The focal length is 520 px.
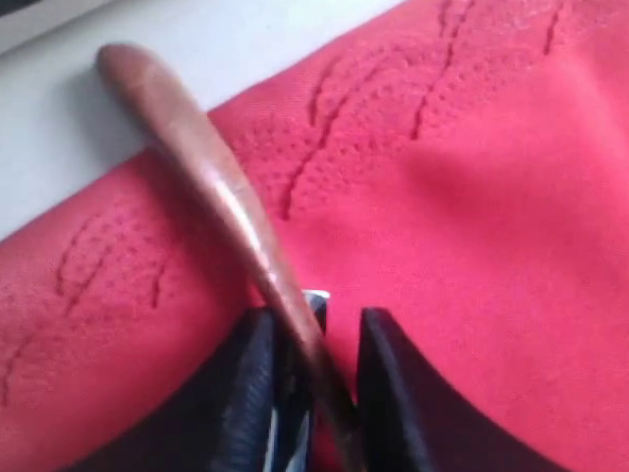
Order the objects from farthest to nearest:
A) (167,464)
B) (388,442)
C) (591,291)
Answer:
1. (591,291)
2. (388,442)
3. (167,464)

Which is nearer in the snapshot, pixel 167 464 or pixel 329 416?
pixel 167 464

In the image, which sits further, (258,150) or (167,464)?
(258,150)

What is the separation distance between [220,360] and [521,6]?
0.107m

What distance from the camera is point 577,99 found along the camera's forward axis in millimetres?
132

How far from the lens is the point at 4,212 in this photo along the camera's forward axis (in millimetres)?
120

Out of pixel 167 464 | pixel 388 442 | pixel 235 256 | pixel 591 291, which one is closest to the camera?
pixel 167 464

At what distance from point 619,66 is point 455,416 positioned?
10.7 cm

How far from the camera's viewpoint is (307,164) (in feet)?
0.401

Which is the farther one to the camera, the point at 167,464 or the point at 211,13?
the point at 211,13

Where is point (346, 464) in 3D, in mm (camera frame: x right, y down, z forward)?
(7, 49, 117)

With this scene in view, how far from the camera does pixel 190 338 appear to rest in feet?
0.402

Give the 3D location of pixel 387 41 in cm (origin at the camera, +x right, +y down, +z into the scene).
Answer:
(1.7, -4.6, 12.2)

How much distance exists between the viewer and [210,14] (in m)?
0.124

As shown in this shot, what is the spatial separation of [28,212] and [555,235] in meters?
0.128

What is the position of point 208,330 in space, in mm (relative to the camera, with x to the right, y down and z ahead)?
(-24, 22, 123)

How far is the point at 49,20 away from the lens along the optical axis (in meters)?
0.113

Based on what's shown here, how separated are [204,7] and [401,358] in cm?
9.2

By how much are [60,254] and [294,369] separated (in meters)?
0.057

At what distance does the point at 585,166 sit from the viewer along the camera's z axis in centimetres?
13.4

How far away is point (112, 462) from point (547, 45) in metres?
0.127

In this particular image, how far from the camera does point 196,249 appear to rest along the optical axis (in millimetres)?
120

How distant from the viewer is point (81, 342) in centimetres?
11.8
